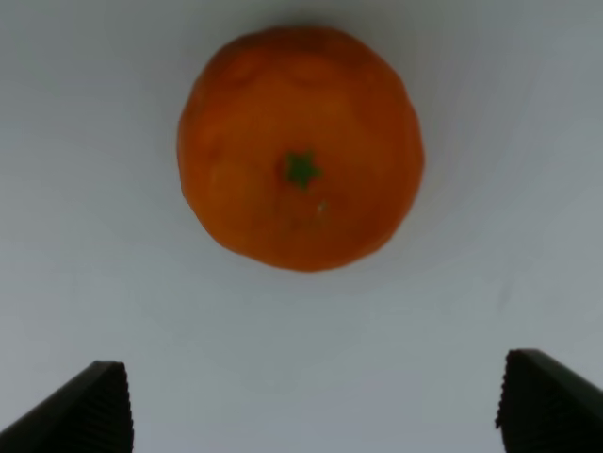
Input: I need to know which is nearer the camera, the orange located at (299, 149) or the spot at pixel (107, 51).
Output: orange located at (299, 149)
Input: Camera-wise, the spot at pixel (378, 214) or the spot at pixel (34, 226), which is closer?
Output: spot at pixel (378, 214)
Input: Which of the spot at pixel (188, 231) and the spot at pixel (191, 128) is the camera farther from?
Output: spot at pixel (188, 231)
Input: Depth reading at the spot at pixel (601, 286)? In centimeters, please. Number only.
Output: 22.3
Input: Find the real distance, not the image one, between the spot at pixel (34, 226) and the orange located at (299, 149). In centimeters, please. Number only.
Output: 14.2
